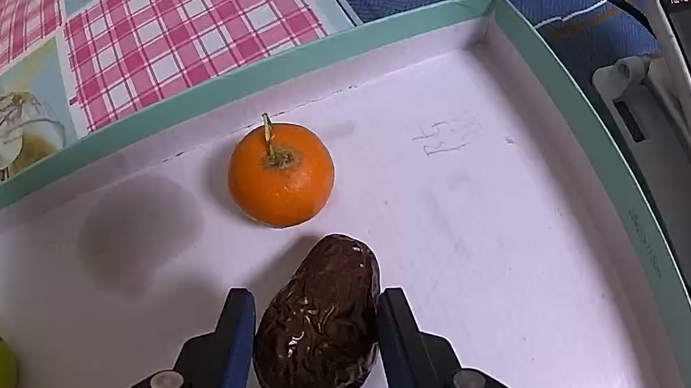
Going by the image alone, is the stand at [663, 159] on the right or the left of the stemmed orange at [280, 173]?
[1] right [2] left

1

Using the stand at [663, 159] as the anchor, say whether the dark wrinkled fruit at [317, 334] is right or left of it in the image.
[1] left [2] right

1

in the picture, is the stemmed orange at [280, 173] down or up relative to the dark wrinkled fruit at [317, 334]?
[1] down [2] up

2

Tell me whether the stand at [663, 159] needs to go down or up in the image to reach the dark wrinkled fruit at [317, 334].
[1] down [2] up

1

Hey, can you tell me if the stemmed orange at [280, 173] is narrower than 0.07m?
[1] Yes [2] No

1

